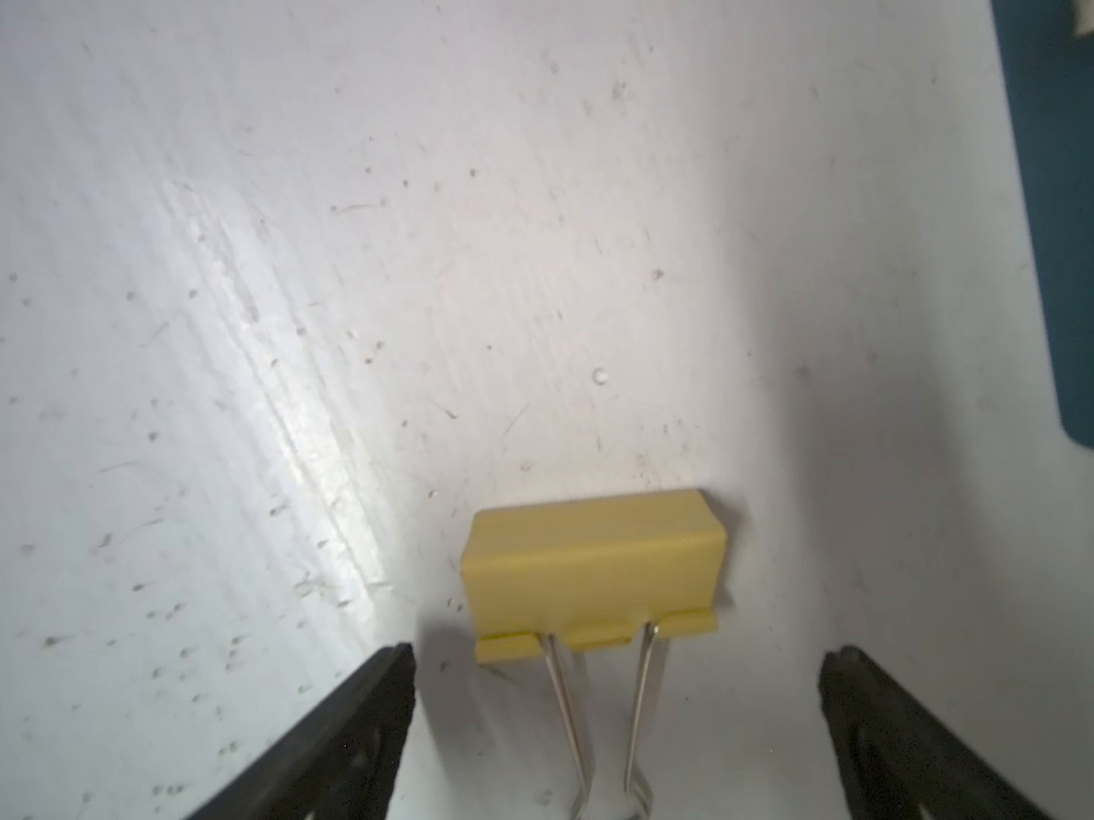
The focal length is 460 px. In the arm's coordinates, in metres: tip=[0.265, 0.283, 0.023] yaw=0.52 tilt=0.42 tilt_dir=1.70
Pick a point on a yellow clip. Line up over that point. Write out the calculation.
Yellow clip: pixel (591, 569)
Spot straight below the gripper: (609, 638)
Gap right in the picture ≈ -0.005 m
Gap up in the picture ≈ 0.023 m
Picture right, in the arm's axes = (cos(yaw), sin(yaw)) = (cos(0.52), sin(0.52)) = (0.868, 0.497)
Picture up, in the arm's axes = (-sin(yaw), cos(yaw)) = (-0.497, 0.868)
Move = gap right × picture right + gap up × picture up = -0.005 × (0.868, 0.497) + 0.023 × (-0.497, 0.868) = (-0.016, 0.017) m
New position = tip + move = (0.265, 0.283) + (-0.016, 0.017) = (0.249, 0.300) m
Length of the move = √((-0.016)² + 0.017²) = 0.023 m
Lined up already (within 0.02 m)? 0.023 ≥ 0.02, so no
